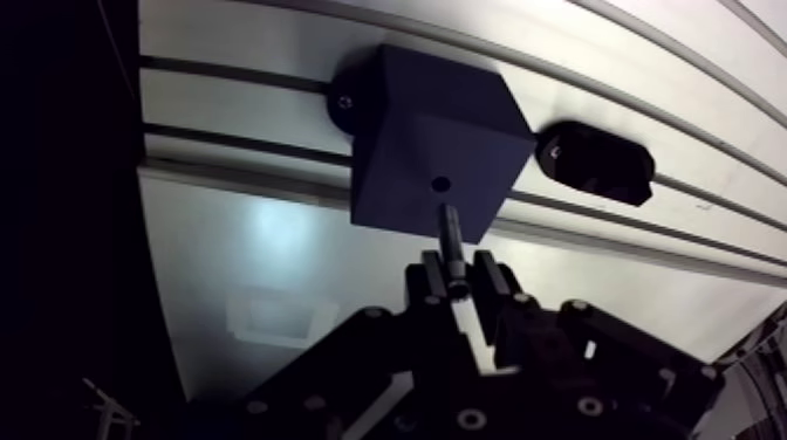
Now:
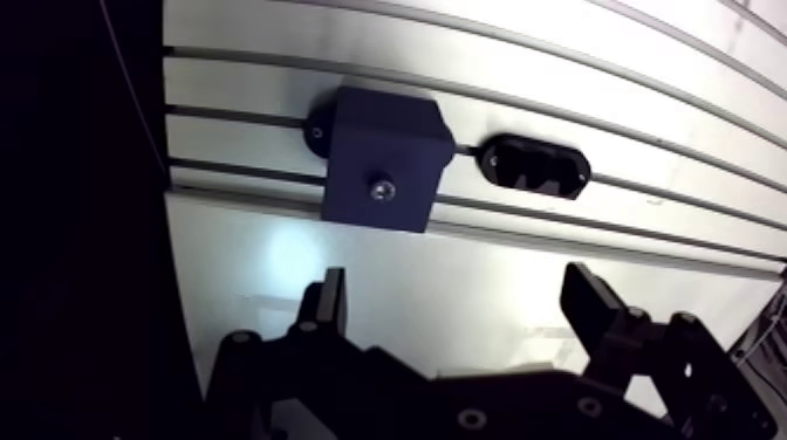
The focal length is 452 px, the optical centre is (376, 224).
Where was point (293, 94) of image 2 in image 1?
[315, 49]
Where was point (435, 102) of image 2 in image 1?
[500, 76]
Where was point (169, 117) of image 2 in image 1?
[144, 72]
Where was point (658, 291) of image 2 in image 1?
[682, 296]
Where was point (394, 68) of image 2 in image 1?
[451, 26]
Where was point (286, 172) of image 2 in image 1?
[295, 146]
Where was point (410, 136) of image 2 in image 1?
[485, 126]
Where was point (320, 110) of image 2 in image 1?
[350, 72]
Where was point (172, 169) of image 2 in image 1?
[147, 136]
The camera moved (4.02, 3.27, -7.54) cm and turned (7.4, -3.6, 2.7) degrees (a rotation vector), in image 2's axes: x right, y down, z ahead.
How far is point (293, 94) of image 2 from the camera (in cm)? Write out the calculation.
In image 1: (315, 49)
Lens distortion: too large to triangulate
Estimated depth ≈ 32.6 cm
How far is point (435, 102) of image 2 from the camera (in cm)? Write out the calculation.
In image 1: (500, 76)
Lens distortion: too large to triangulate
Estimated depth ≈ 32.6 cm
